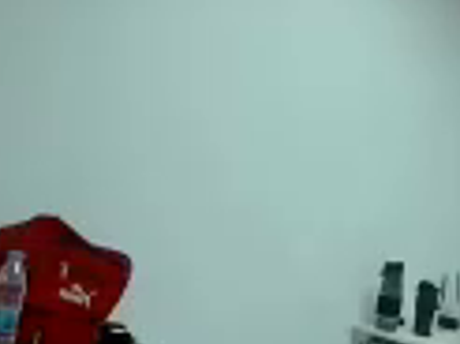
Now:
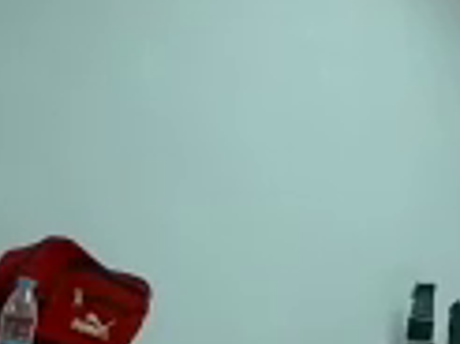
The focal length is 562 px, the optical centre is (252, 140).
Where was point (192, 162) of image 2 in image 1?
[171, 147]
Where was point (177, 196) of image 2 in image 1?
[157, 178]
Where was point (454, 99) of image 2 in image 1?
[427, 87]
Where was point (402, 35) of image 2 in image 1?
[376, 26]
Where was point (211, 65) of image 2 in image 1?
[190, 56]
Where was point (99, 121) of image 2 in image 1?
[84, 109]
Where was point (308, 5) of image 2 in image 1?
out of view
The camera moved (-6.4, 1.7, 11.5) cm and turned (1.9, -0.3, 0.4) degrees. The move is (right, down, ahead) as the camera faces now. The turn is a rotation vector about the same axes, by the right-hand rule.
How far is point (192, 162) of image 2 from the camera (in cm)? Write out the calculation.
Same point in image 1: (171, 147)
Lens distortion: small
With the camera's turn undone = (171, 147) rotated by (-1.9, 0.3, -0.4) degrees = (174, 166)
Parallax in x = 174 − 192 = -18 px
Pixels from centre = 174 − 252 = -78 px
Depth = (focal length × move right − pixels from centre × move ahead) / parallax = (562 × (-6.4) − (-78) × 11.5) / (-18) = (-3596.8 − (-897)) / (-18) = -2699.8 / (-18) = 150.0 cm
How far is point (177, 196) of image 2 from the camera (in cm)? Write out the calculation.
Same point in image 1: (157, 178)
Lens distortion: small
With the camera's turn undone = (157, 178) rotated by (-1.9, 0.3, -0.4) degrees = (160, 197)
Parallax in x = 160 − 177 = -17 px
Pixels from centre = 160 − 252 = -92 px
Depth = (focal length × move right − pixels from centre × move ahead) / parallax = (562 × (-6.4) − (-92) × 11.5) / (-17) = (-3596.8 − (-1058)) / (-17) = -2538.8 / (-17) = 149.3 cm
